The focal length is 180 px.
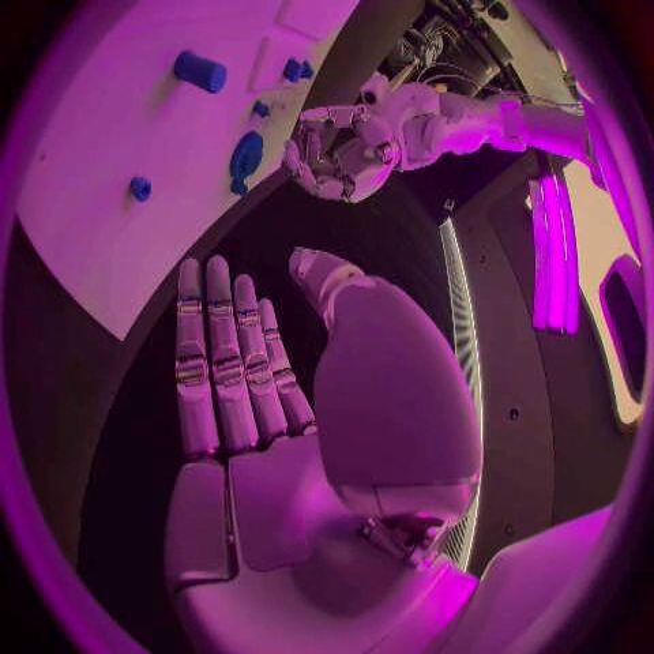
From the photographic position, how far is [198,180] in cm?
15.3

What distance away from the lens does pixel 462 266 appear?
1.981 meters

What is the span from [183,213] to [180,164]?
0.058 meters

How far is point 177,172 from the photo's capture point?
0.117 meters

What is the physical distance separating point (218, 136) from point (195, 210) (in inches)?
3.16

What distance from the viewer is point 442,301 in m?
1.851

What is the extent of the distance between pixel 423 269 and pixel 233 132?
1.902m

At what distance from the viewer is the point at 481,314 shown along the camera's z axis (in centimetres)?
159.2

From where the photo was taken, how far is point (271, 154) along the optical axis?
276 millimetres

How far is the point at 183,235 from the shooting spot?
18.4 centimetres

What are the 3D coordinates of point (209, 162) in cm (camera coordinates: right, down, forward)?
(-12.9, -14.8, 15.2)

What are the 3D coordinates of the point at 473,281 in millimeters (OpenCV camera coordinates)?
(1846, -439, 1785)

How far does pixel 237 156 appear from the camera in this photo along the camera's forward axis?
18.3 cm

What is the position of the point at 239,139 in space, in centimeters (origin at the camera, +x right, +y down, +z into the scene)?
(-10.7, -18.9, 17.2)

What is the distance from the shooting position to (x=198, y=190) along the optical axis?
16.4 centimetres
